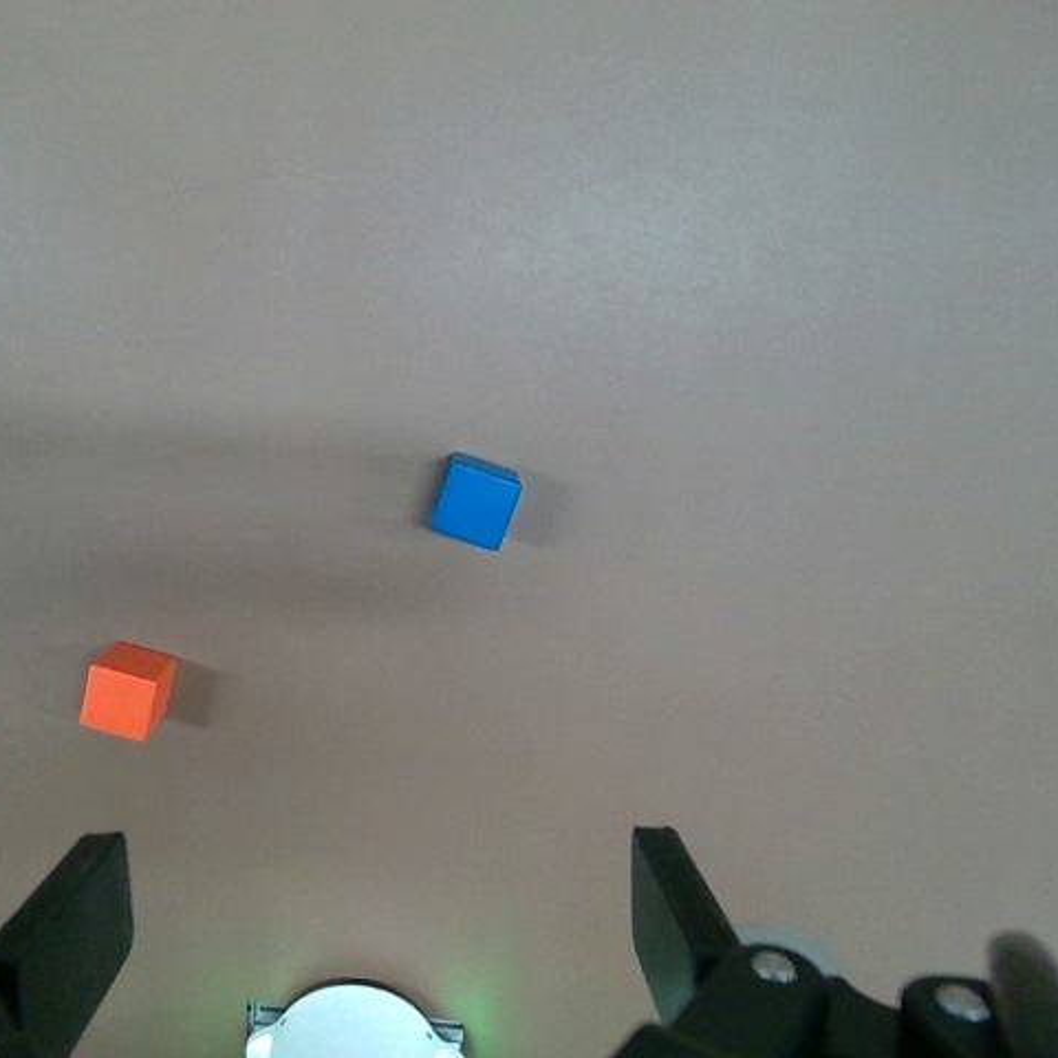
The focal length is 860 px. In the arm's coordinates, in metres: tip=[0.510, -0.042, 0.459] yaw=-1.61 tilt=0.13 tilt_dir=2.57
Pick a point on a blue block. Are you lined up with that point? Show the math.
Blue block: pixel (479, 501)
Spot straight below the gripper: (456, 480)
Gap right in the image ≈ 0.017 m
Gap up in the image ≈ -0.013 m
Image right, in the arm's axes = (cos(yaw), sin(yaw)) = (cos(-1.61), sin(-1.61)) = (-0.039, -0.999)
Image up, in the arm's axes = (-sin(yaw), cos(yaw)) = (0.999, -0.039)
Move = gap right × image right + gap up × image up = 0.017 × (-0.039, -0.999) + (-0.013) × (0.999, -0.039) = (-0.014, -0.016) m
Target = tip + move = (0.510, -0.042) + (-0.014, -0.016) = (0.496, -0.058) m
Distance to move = √((-0.014)² + (-0.016)²) = 0.021 m
Lined up (within 0.02 m)? 0.021 ≥ 0.02, so no
